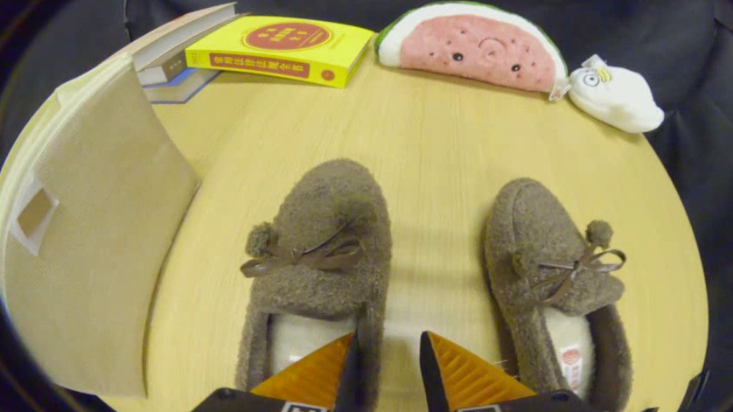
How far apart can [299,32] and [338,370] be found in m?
0.478

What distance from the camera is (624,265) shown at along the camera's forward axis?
0.665 feet

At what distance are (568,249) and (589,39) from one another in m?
0.731

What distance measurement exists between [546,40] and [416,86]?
0.231 m

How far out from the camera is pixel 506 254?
169 mm

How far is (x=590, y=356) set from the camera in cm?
11.5

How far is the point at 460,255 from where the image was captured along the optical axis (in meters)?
0.210

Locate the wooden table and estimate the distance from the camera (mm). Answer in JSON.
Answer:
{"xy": [433, 145], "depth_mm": 283}

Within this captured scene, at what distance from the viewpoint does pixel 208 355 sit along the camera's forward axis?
5.93 inches

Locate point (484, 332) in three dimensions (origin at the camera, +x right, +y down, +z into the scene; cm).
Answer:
(8.3, 10.7, 17.3)

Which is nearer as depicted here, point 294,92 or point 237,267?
point 237,267

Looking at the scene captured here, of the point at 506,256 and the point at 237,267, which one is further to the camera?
the point at 237,267

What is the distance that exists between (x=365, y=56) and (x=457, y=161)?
0.280m

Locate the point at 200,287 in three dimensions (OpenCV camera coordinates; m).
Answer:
(-0.131, 0.070, 0.182)

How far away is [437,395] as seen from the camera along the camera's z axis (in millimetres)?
81

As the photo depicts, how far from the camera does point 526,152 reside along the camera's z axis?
0.291 meters

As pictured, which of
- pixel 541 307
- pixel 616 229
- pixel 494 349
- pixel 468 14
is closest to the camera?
pixel 541 307

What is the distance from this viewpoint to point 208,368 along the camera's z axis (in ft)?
0.473
